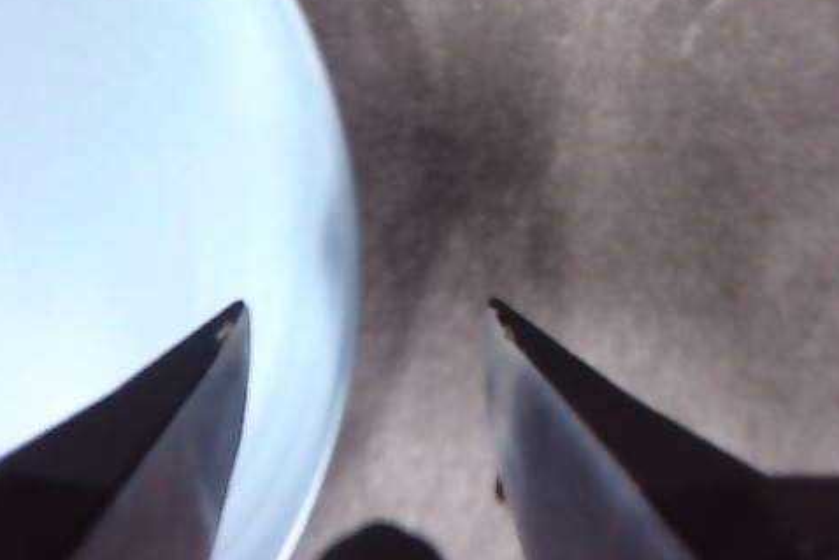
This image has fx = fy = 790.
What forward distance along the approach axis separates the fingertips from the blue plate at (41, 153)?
The blue plate at (41, 153) is 6.9 cm ahead.
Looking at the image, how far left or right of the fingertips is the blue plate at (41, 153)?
Probably 7.7 cm to the left.
